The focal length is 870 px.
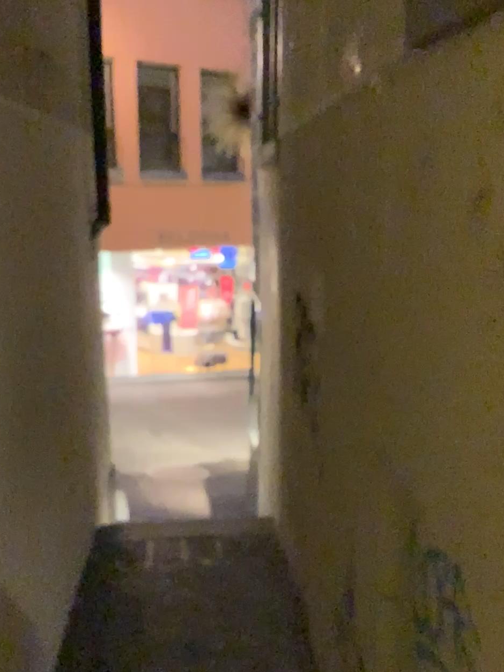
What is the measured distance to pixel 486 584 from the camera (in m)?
1.72

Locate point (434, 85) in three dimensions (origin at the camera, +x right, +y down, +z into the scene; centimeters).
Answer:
(41, -56, 198)

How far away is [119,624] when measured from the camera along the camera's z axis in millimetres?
4717

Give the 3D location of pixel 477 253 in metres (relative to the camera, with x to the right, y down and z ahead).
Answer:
(0.45, -0.16, 1.73)

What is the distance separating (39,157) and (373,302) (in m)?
2.34

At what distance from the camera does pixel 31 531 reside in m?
3.83

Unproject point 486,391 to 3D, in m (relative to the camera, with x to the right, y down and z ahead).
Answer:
(0.46, 0.11, 1.69)

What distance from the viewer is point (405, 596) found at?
2442 mm

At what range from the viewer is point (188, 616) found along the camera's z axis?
4.81m

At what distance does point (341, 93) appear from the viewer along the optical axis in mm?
3117

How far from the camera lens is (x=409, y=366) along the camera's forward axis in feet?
7.38

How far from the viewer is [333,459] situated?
341 centimetres

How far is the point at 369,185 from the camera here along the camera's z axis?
265 cm
